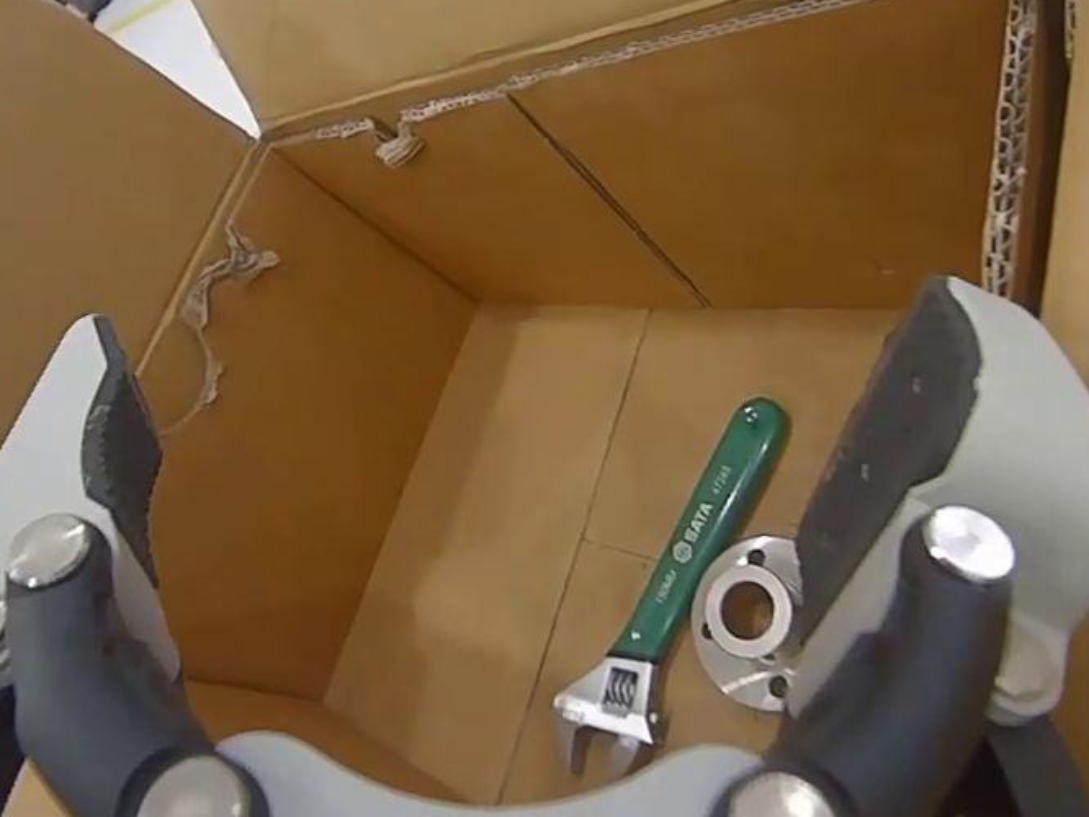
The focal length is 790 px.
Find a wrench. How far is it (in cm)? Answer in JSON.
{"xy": [695, 548], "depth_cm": 28.7}
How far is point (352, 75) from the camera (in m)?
0.279
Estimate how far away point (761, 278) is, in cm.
30.1
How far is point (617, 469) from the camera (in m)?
0.334
